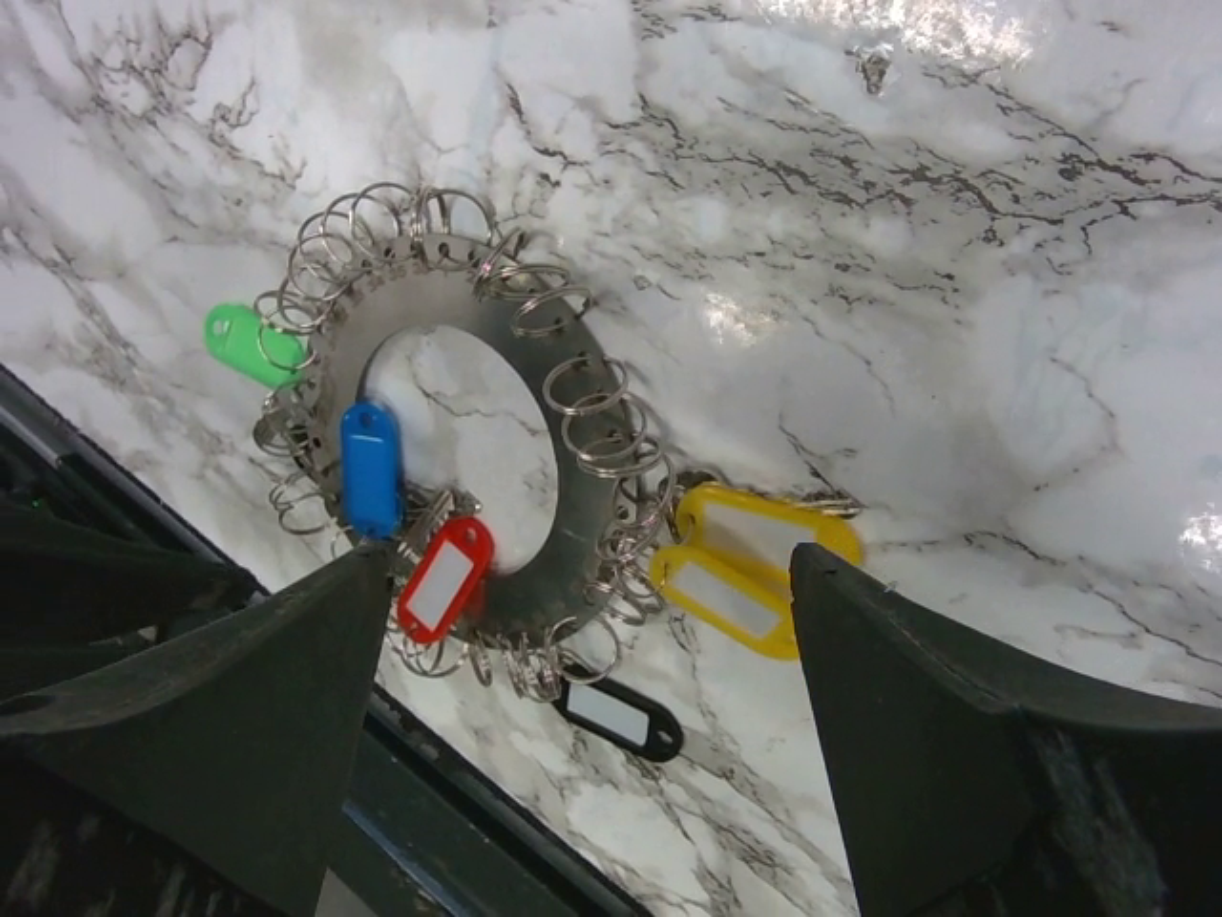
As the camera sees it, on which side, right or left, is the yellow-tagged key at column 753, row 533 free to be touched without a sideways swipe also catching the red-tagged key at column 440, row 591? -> right
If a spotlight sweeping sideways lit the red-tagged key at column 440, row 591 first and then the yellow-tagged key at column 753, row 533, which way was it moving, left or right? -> right
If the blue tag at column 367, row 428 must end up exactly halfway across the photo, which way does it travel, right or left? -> right
